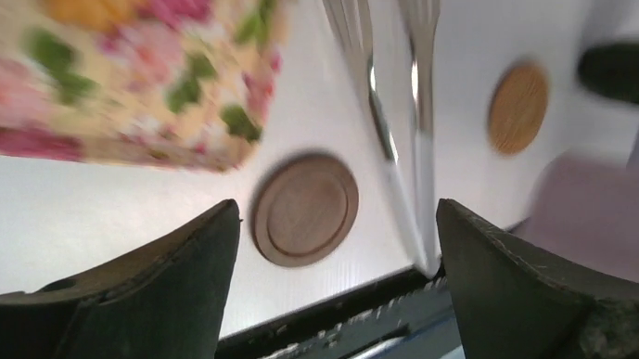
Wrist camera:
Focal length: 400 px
the coaster seen at x=306, y=206 left/right of gripper: left
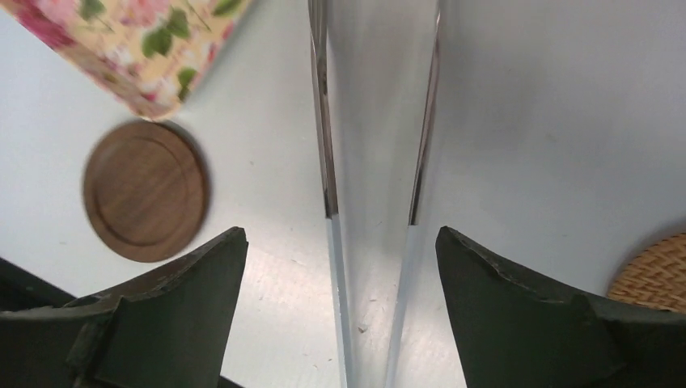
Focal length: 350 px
the woven coaster seen at x=649, y=286 left/right of gripper: right
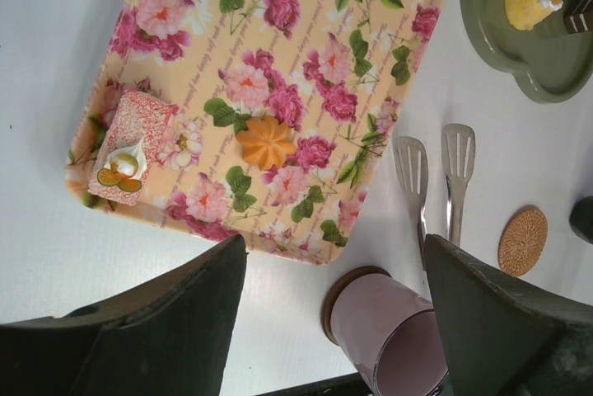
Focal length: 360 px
the pink cake slice seen at x=141, y=117 left/right of gripper: left
